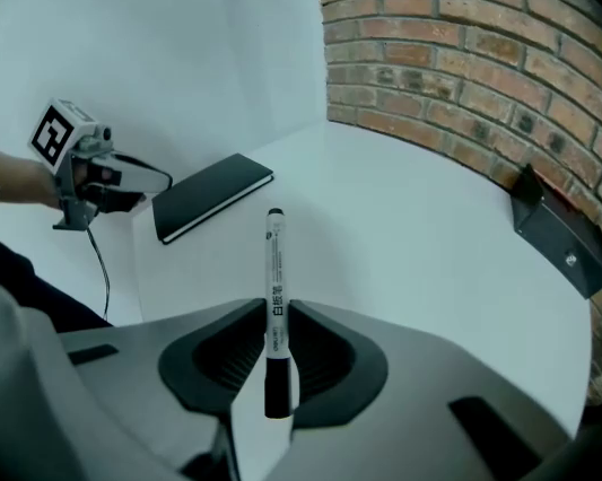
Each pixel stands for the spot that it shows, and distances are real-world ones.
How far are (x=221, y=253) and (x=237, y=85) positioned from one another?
37.5cm

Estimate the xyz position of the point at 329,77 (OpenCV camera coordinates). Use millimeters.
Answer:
(97, -469, 369)

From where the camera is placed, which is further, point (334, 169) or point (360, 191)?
point (334, 169)

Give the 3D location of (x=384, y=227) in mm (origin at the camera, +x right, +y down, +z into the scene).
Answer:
(110, -15, 217)

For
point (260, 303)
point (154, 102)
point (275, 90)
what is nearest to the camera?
point (260, 303)

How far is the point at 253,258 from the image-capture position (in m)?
0.202

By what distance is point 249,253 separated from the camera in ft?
0.673

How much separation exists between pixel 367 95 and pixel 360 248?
42.3 centimetres

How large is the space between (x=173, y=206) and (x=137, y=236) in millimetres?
92

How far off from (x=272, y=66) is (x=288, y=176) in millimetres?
306

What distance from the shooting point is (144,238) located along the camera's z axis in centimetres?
22.3

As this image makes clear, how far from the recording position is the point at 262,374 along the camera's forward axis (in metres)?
0.134

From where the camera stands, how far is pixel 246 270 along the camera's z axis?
0.193m

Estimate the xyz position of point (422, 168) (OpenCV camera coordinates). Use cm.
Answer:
(24.8, -13.5, 29.0)

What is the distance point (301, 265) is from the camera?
0.195 m

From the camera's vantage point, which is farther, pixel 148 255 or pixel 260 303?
pixel 148 255

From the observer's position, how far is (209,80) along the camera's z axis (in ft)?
0.766

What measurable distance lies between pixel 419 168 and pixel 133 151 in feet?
1.934

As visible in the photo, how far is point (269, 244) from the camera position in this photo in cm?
12.8

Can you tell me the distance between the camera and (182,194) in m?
0.259

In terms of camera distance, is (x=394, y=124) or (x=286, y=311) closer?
(x=286, y=311)

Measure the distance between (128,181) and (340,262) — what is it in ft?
0.879

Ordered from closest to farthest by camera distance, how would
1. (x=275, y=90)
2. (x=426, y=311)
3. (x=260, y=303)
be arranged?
(x=260, y=303)
(x=426, y=311)
(x=275, y=90)
